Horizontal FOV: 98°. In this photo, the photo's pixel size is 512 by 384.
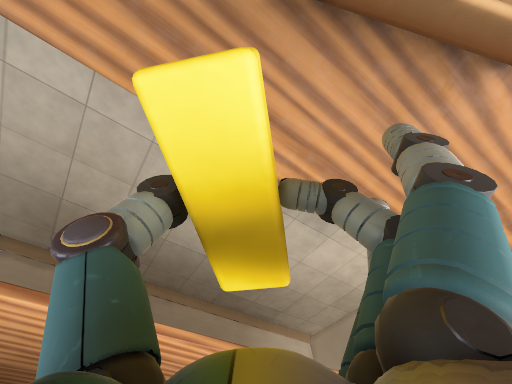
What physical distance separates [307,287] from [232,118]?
230.9 cm

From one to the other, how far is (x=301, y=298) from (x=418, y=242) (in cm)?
245.6

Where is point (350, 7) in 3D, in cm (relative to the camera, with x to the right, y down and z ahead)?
(16.7, -32.7, 39.4)

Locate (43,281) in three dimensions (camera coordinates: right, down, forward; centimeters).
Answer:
(-158.4, 66.7, 165.8)

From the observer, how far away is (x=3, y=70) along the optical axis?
42.36 inches

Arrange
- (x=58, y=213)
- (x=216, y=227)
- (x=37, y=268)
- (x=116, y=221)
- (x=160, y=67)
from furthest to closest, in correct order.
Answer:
(x=37, y=268) > (x=58, y=213) > (x=216, y=227) > (x=116, y=221) > (x=160, y=67)

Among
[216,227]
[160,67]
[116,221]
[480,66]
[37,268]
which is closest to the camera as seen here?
[160,67]

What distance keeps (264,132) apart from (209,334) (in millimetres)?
2429

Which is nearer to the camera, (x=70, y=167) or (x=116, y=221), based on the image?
(x=116, y=221)

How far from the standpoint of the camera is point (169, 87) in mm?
102

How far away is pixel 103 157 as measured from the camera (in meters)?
1.341

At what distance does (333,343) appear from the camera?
95.61 inches

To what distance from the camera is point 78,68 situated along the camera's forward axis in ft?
3.546

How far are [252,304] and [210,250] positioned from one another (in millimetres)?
2397

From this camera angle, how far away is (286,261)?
0.168 m

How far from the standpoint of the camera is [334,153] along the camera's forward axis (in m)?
0.587

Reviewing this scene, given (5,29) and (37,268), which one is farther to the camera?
(37,268)

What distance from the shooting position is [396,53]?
1.524 ft

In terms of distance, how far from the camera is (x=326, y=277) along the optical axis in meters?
2.068

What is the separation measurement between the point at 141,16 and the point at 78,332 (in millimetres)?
533

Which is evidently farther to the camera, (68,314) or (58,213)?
(58,213)

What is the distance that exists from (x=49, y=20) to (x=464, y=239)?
66.3 cm

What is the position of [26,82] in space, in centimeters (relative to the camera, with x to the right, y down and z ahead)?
(-114.3, -54.5, 110.7)
